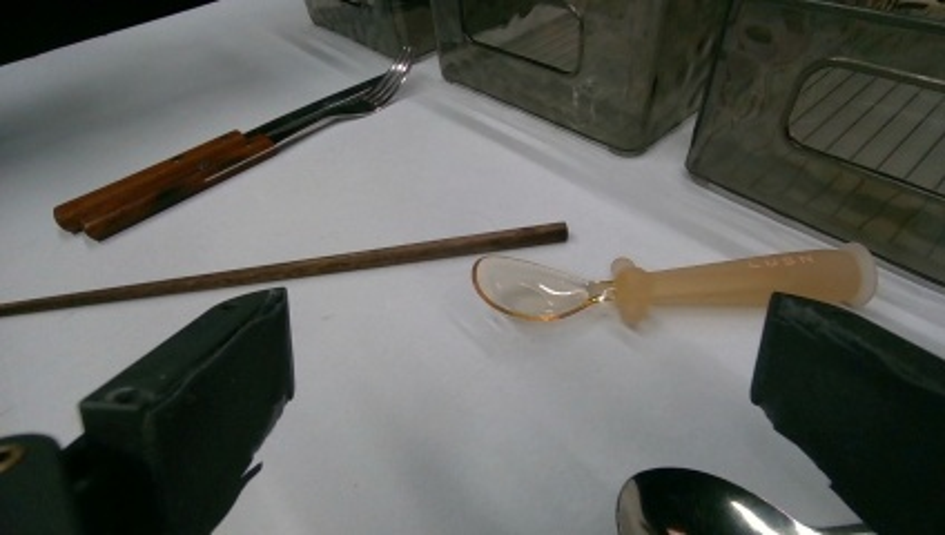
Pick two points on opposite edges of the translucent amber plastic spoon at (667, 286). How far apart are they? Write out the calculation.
True size ≈ 12.8 cm
Endpoints: (480, 293), (874, 279)
Apparent size = √((874 − 480)² + (293 − 279)²) = 394 px
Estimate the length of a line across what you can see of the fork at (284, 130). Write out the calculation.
True size ≈ 20.5 cm
Endpoints: (67, 229), (406, 75)
Apparent size = √((406 − 67)² + (229 − 75)²) = 372 px
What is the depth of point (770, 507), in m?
0.115
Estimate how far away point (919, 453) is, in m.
0.060
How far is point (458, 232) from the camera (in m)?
0.207
